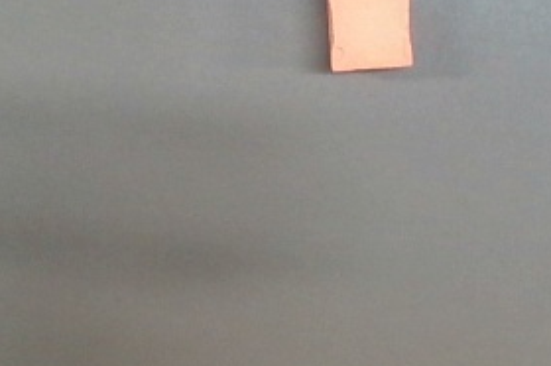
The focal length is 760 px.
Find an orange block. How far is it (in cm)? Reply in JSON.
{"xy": [370, 24], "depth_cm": 55.2}
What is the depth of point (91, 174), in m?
0.650
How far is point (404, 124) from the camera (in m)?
0.630
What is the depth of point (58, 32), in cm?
61.3
